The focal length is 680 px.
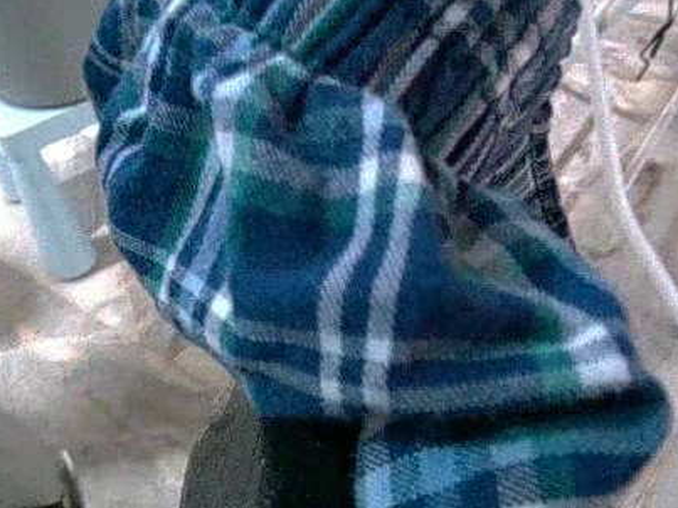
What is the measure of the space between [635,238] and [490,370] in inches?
41.46

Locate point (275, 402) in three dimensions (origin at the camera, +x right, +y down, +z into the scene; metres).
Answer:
(-0.006, 0.014, 0.065)

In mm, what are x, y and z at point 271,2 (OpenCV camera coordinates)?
(-8, -29, 80)

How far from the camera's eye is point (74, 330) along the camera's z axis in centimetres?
105.9

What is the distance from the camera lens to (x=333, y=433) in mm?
64

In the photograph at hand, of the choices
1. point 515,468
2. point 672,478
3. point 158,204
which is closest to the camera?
point 515,468

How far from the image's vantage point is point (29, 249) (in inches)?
45.97

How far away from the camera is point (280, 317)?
63 millimetres

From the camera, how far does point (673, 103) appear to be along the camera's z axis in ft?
3.657

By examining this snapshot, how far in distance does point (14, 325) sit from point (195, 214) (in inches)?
44.13

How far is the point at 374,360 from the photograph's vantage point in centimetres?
6.0

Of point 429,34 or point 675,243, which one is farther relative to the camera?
point 675,243

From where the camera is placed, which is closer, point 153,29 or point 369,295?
point 369,295

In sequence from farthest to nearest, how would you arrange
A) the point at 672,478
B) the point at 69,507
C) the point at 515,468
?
1. the point at 672,478
2. the point at 69,507
3. the point at 515,468

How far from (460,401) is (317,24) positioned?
0.044 metres

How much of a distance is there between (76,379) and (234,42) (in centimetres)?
101.8

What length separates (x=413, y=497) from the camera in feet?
0.192

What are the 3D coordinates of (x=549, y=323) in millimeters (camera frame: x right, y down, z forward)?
(19, 6, 62)

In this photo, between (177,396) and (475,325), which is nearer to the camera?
(475,325)

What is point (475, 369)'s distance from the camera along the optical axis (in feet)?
0.197

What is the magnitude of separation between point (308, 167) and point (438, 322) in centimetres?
1.9

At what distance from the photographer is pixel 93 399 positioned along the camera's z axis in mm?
982

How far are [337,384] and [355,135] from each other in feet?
0.077
